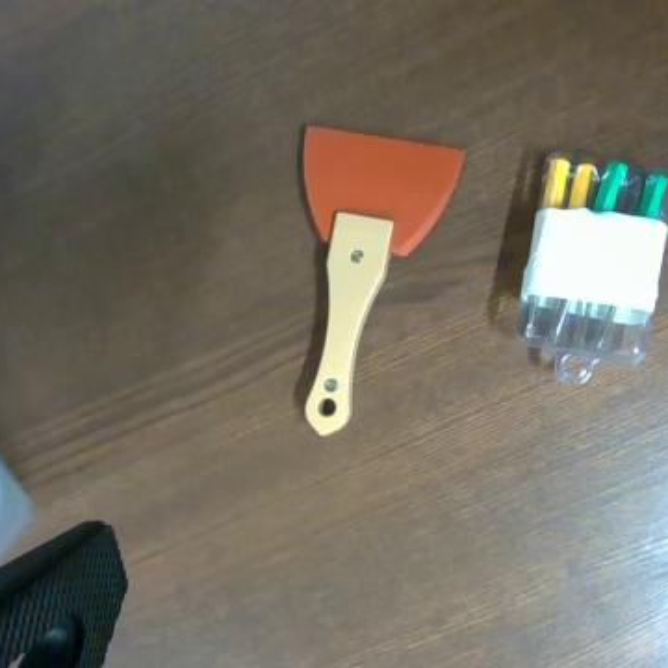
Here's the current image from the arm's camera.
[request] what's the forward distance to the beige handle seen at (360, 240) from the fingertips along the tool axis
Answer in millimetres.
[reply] The beige handle seen at (360, 240): 272 millimetres.
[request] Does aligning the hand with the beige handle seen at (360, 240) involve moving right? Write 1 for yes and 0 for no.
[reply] 0
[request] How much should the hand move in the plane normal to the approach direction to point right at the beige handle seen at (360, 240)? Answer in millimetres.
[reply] You'd move 26 millimetres to the left and 26 millimetres down.
